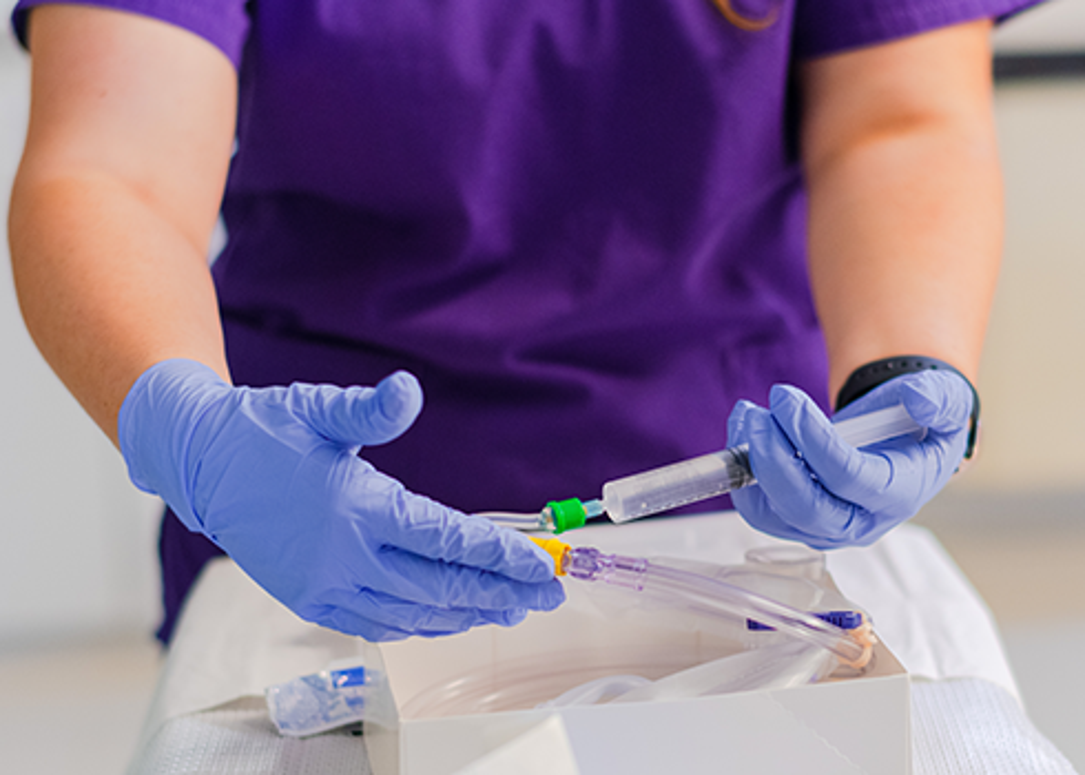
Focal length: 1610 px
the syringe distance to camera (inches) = 28.1
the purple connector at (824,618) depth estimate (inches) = 27.4
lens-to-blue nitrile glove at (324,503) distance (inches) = 26.0
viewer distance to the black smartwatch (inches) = 32.3
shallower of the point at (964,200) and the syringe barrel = syringe barrel
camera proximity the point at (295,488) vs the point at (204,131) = point at (295,488)
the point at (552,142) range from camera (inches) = 36.0
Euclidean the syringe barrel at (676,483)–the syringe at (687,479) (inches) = 0.2
